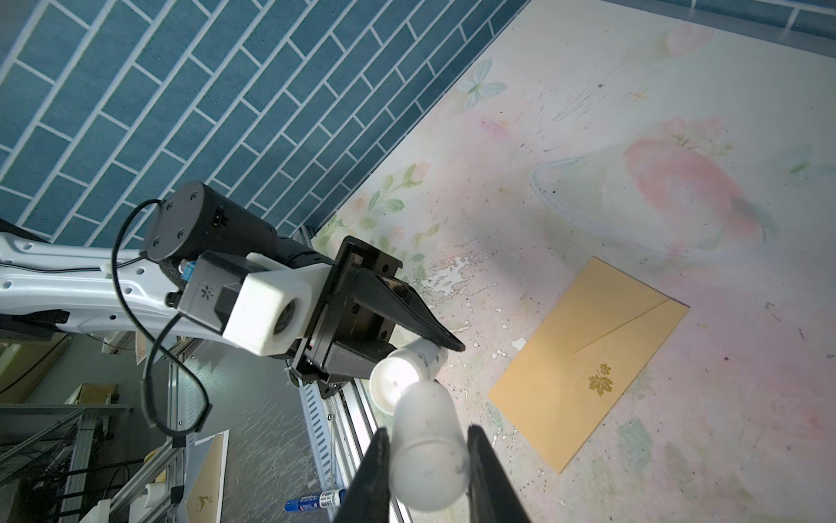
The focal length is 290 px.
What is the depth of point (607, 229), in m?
0.388
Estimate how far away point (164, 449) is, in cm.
69.0
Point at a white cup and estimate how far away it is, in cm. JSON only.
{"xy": [413, 364], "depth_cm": 13.8}
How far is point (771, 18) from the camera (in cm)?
38.5
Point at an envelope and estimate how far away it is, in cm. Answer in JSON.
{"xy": [611, 320], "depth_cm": 35.2}
